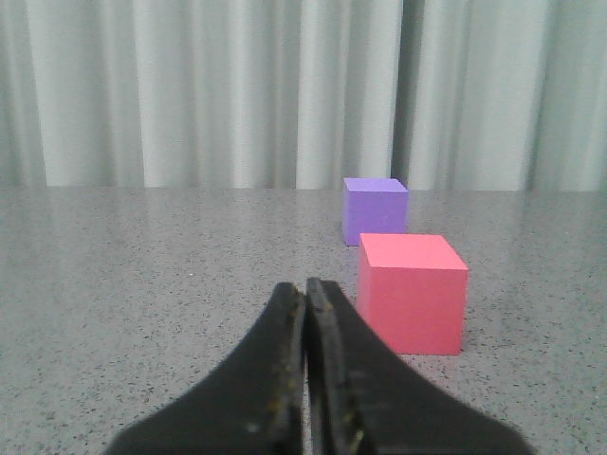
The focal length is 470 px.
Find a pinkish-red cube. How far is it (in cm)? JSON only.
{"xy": [412, 292], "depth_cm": 29.4}
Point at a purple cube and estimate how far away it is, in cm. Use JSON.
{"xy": [375, 209], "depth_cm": 47.4}
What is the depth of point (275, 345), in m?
0.081
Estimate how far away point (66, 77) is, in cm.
66.0
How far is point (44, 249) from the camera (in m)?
0.460
